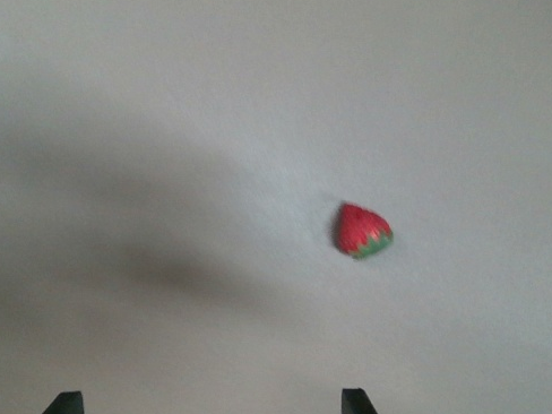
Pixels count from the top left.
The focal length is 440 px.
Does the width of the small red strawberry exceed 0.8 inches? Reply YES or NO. YES.
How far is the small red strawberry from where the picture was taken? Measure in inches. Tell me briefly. Around 10.3 inches.
